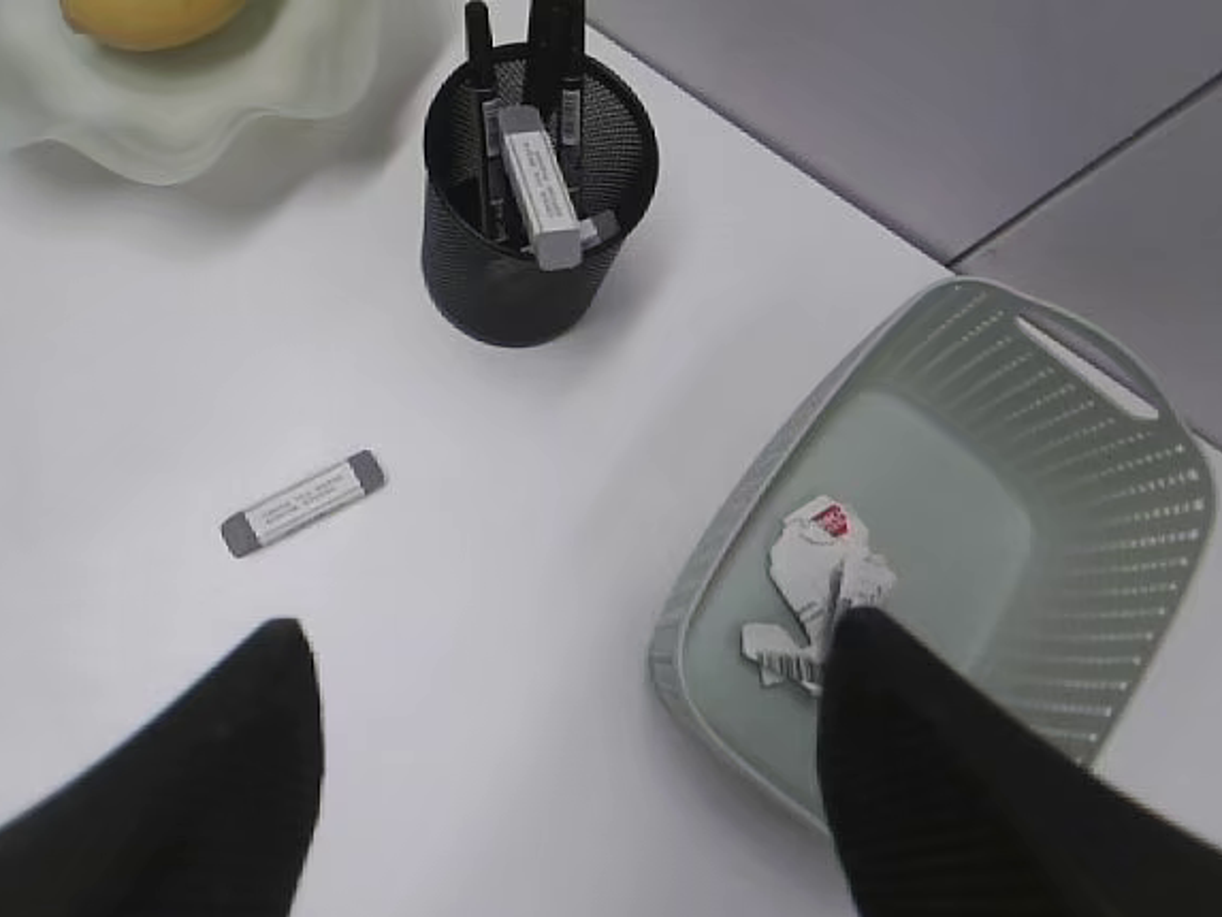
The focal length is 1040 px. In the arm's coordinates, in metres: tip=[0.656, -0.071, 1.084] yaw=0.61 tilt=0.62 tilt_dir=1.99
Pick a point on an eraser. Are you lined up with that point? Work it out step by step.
Eraser: pixel (299, 506)
Where the gripper would land if lowered vertically: (463, 673)
Error right in the picture ≈ -0.064 m
Error up in the picture ≈ 0.064 m
Picture right, in the arm's axes = (cos(yaw), sin(yaw)) = (cos(0.61), sin(0.61)) = (0.820, 0.573)
Picture up, in the arm's axes = (-sin(yaw), cos(yaw)) = (-0.573, 0.820)
Move = error right * picture right + error up * picture up = -0.064 * (0.820, 0.573) + 0.064 * (-0.573, 0.820) = (-0.089, 0.016) m
Goal = tip + move = (0.656, -0.071) + (-0.089, 0.016) = (0.567, -0.055) m
Length of the move = sqrt((-0.089)^2 + 0.016^2) = 0.090 m
Lined up (within 0.02 m)? 0.090 >= 0.02, so no
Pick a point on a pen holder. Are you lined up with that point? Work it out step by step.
Pen holder: pixel (493, 293)
Where the gripper would land if lowered vertically: (463, 673)
Error right in the picture ≈ 0.007 m
Error up in the picture ≈ 0.139 m
Picture right, in the arm's axes = (cos(yaw), sin(yaw)) = (cos(0.61), sin(0.61)) = (0.820, 0.573)
Picture up, in the arm's axes = (-sin(yaw), cos(yaw)) = (-0.573, 0.820)
Move = error right * picture right + error up * picture up = 0.007 * (0.820, 0.573) + 0.139 * (-0.573, 0.820) = (-0.074, 0.118) m
Goal = tip + move = (0.656, -0.071) + (-0.074, 0.118) = (0.582, 0.047) m
Length of the move = sqrt((-0.074)^2 + 0.118^2) = 0.139 m
Lined up (within 0.02 m)? 0.139 >= 0.02, so no
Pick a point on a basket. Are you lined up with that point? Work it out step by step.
Basket: pixel (1039, 512)
Where the gripper would land if lowered vertically: (463, 673)
Error right in the picture ≈ 0.249 m
Error up in the picture ≈ 0.066 m
Picture right, in the arm's axes = (cos(yaw), sin(yaw)) = (cos(0.61), sin(0.61)) = (0.820, 0.573)
Picture up, in the arm's axes = (-sin(yaw), cos(yaw)) = (-0.573, 0.820)
Move = error right * picture right + error up * picture up = 0.249 * (0.820, 0.573) + 0.066 * (-0.573, 0.820) = (0.166, 0.197) m
Goal = tip + move = (0.656, -0.071) + (0.166, 0.197) = (0.822, 0.126) m
Length of the move = sqrt(0.166^2 + 0.197^2) = 0.258 m
Lined up (within 0.02 m)? 0.258 >= 0.02, so no
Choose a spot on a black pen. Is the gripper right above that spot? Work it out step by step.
Black pen: pixel (493, 161)
Where the gripper would land if lowered vertically: (463, 673)
Error right in the picture ≈ 0.006 m
Error up in the picture ≈ 0.184 m
Picture right, in the arm's axes = (cos(yaw), sin(yaw)) = (cos(0.61), sin(0.61)) = (0.820, 0.573)
Picture up, in the arm's axes = (-sin(yaw), cos(yaw)) = (-0.573, 0.820)
Move = error right * picture right + error up * picture up = 0.006 * (0.820, 0.573) + 0.184 * (-0.573, 0.820) = (-0.101, 0.154) m
Goal = tip + move = (0.656, -0.071) + (-0.101, 0.154) = (0.555, 0.083) m
Length of the move = sqrt((-0.101)^2 + 0.154^2) = 0.184 m
Lined up (within 0.02 m)? 0.184 >= 0.02, so no
